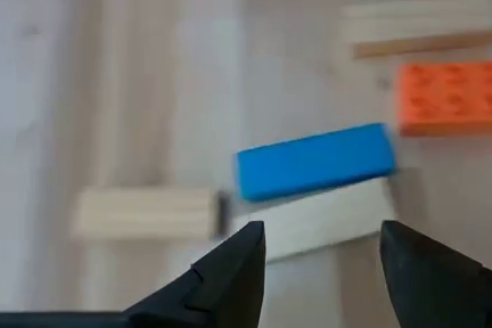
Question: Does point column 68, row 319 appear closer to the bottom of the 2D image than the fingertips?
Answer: yes

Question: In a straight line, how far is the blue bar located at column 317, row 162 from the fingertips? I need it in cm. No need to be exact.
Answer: 7

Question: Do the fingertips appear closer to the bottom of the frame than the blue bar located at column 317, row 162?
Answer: yes

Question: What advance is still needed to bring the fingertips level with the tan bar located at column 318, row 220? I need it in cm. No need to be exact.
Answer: 6

